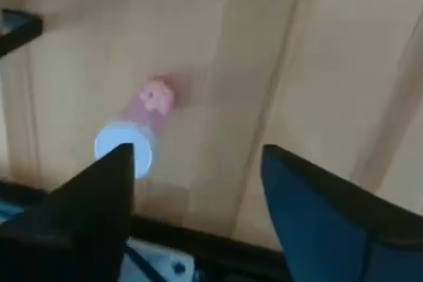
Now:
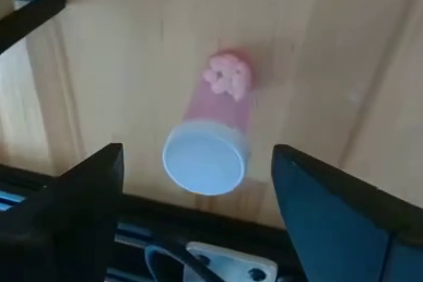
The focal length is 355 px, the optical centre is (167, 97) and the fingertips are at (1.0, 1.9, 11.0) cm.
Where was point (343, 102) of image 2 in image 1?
[243, 121]
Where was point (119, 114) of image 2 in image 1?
[72, 127]
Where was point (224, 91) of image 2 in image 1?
[154, 107]
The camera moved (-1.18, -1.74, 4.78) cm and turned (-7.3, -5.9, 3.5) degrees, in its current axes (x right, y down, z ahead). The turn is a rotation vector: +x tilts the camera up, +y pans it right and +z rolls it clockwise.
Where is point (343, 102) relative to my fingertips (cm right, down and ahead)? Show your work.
Match in image 1: (243, 121)
Lens distortion: small
Corrected for the turn = (243, 121) rotated by (7.3, 5.9, -3.5) degrees = (282, 70)
Parallax in x = 282 - 343 = -61 px
Pixels from centre = 282 - 167 = 115 px
Depth = (focal length * move right - pixels from centre * move ahead) / parallax = (355 * (-1.18) - 115 * 4.78) / (-61) = (-418.9 - 549.7) / (-61) = -968.6 / (-61) = 15.9 cm
Right of the camera = (x - centre x) * depth / focal length = (343 - 167) * 15.9 / 355 = 7.9 cm
Down from the camera = (y - centre y) * depth / focal length = (102 - 97) * 15.9 / 355 = 0.2 cm
From the fingertips = (right, down, depth) - fingertips = (7.9, 0.2, 15.9) - (1.0, 1.9, 11.0) = (6.9, -1.7, 4.9) cm
Would the fingertips close on that exact spot? no
